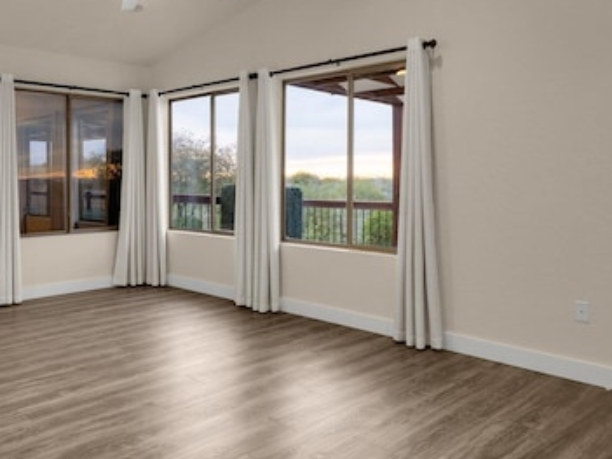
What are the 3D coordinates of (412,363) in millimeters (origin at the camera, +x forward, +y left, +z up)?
(4323, -736, -946)

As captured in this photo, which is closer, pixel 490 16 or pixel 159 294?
pixel 490 16

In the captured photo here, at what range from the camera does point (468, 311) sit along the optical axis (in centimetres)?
460

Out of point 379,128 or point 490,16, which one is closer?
point 490,16

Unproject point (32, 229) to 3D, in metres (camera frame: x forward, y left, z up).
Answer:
(6.13, 3.09, -0.01)

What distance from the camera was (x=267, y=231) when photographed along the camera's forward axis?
5719 mm

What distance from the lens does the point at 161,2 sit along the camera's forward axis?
5360 mm

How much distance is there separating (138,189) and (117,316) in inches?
76.2

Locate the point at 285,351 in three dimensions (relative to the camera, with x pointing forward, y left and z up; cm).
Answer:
(450, 18, -93)

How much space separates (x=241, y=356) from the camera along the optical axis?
432 centimetres

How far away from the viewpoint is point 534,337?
4311 mm

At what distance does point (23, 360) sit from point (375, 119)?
11.6 feet

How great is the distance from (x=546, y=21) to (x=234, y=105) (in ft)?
11.1

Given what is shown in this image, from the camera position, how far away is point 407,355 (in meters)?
4.52

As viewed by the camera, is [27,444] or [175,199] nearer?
[27,444]

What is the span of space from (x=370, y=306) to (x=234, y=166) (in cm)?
234

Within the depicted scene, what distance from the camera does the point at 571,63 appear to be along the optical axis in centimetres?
400

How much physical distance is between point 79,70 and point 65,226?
6.00 ft

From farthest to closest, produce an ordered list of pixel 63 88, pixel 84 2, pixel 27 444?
pixel 63 88 → pixel 84 2 → pixel 27 444

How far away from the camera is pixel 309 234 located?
581 cm

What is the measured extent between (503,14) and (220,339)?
3301 millimetres

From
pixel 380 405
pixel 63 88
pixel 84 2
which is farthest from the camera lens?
pixel 63 88

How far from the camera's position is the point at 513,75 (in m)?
4.25
